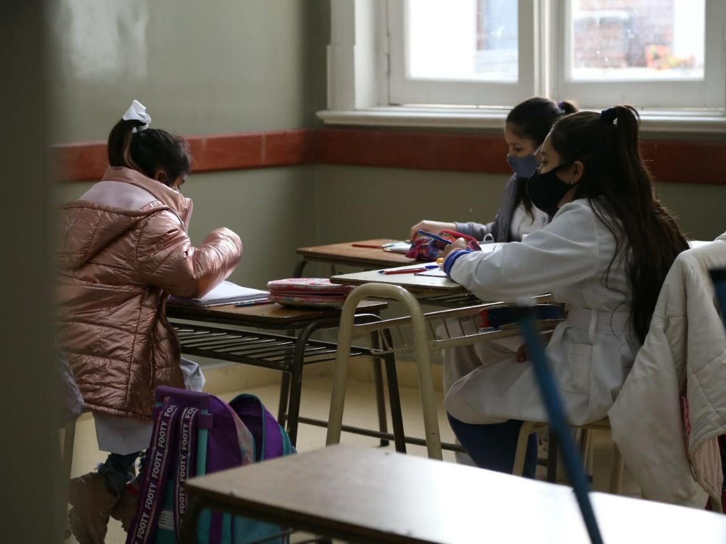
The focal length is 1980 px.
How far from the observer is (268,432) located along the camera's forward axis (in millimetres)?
4043

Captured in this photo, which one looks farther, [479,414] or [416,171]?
[416,171]

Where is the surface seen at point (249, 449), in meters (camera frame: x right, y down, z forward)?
(-0.23, 0.36, 3.99)

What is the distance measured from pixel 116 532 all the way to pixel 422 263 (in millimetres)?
1113

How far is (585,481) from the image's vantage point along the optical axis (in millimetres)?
1354

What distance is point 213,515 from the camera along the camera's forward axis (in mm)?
3942

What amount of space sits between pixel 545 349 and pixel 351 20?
3.90 meters

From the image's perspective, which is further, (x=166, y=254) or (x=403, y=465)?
(x=166, y=254)

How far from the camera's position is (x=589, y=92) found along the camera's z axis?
712cm

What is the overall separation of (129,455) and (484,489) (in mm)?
2235

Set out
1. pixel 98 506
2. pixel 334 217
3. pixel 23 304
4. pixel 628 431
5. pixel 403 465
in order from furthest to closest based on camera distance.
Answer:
pixel 334 217
pixel 98 506
pixel 628 431
pixel 403 465
pixel 23 304

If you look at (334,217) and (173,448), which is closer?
(173,448)

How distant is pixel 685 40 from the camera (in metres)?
6.71

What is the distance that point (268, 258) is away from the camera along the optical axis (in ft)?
26.3

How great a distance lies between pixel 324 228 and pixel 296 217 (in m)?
0.18

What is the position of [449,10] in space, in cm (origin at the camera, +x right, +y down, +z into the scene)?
(34, -103, 781)

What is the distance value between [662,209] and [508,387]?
0.51m

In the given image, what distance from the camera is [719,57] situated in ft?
21.4

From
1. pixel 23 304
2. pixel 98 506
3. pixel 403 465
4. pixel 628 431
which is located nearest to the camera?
pixel 23 304

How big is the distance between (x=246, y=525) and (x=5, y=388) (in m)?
2.91

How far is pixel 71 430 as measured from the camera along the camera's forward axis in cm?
464

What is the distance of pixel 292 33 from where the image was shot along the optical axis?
26.4 ft

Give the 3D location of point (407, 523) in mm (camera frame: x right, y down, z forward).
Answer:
(51, 285, 2246)
